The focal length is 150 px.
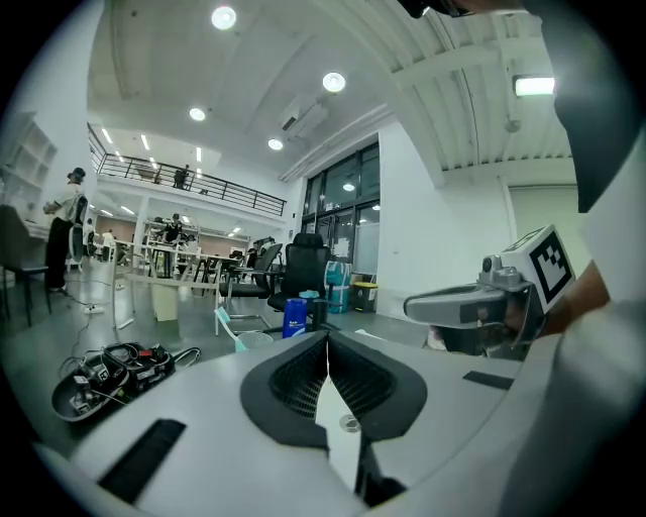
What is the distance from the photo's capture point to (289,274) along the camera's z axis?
161.1 centimetres

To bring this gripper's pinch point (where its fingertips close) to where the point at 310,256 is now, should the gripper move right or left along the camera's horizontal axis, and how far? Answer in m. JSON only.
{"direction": "left", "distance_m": 0.162}

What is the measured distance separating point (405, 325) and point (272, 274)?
2.043 meters

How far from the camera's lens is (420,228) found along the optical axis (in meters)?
2.418

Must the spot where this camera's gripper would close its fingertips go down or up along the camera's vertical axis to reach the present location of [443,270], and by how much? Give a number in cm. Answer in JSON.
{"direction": "down", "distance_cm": 13.9}

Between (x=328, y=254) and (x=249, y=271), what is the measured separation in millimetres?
851

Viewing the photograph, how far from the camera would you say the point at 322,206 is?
517.1 centimetres

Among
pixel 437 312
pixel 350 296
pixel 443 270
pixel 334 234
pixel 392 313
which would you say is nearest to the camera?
pixel 437 312

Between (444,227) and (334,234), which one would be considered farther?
(334,234)

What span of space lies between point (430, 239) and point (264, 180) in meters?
6.253

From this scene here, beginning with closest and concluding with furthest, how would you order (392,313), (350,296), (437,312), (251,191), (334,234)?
1. (437,312)
2. (392,313)
3. (350,296)
4. (334,234)
5. (251,191)

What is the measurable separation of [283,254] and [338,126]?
15.436ft

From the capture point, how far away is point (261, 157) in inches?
205.33

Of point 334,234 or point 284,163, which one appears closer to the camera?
point 334,234

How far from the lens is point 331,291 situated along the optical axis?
141.4 cm

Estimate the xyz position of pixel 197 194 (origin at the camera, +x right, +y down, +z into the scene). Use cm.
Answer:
(-401.4, -202.2, 379.9)

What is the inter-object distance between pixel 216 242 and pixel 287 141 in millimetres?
5384

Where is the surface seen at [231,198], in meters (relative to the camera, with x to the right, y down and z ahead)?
(-3.402, -2.200, 4.901)

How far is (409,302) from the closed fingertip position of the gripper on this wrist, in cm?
9.4

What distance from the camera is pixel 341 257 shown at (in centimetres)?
416.9

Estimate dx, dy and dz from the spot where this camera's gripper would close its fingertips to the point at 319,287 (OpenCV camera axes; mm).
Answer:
(-58, 253, 1469)

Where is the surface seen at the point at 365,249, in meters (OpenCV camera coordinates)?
(1.021, -0.201, 3.658)

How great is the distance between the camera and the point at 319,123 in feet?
12.995

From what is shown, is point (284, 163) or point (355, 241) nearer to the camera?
point (355, 241)

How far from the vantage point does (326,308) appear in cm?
37.9

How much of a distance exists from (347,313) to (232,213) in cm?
487.5

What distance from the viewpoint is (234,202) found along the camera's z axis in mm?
4750
